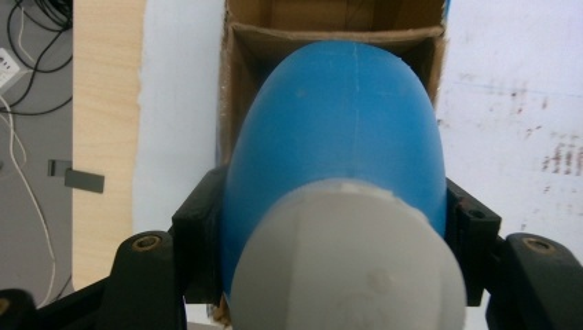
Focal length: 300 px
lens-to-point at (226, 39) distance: 13.5 cm
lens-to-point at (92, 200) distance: 34.3 cm
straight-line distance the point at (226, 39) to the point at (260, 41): 2.1 cm
